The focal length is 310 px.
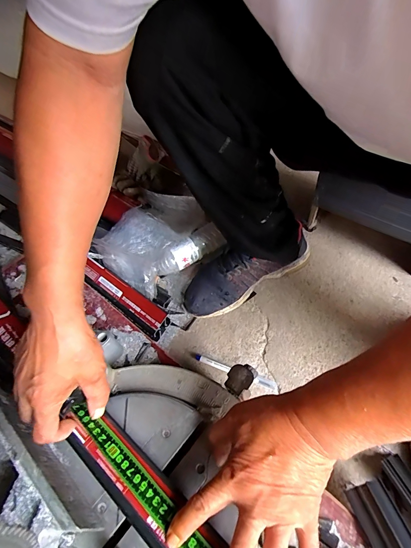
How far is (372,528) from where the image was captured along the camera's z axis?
353mm

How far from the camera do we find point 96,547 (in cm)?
31.8

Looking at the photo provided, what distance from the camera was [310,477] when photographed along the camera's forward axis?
0.271 m

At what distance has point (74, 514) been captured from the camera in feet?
0.964

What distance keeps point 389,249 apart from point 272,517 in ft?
1.916

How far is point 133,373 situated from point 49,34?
390 millimetres

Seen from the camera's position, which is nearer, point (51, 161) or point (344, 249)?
point (51, 161)

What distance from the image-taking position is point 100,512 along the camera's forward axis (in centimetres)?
33.6

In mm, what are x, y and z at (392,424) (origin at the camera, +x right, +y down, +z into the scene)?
(135, 108, 221)

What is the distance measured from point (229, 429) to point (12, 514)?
0.262m

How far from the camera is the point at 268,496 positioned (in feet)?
0.884

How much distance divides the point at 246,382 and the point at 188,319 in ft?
0.726

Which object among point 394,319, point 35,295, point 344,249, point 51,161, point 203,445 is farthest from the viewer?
point 344,249

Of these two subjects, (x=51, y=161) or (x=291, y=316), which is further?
(x=291, y=316)

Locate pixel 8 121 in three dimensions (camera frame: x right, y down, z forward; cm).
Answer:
(-80.3, -61.9, 124.6)

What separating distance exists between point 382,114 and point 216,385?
0.353m

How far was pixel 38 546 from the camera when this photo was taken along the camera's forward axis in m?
0.305

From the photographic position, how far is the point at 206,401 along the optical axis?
41.0 cm

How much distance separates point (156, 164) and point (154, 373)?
476 mm

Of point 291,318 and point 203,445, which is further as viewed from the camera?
point 291,318

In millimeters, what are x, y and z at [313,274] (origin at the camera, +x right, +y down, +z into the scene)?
(223, 2, 636)

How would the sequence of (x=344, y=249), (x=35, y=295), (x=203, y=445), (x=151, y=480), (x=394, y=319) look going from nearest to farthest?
(x=35, y=295) < (x=151, y=480) < (x=203, y=445) < (x=394, y=319) < (x=344, y=249)

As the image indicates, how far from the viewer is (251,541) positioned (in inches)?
10.28
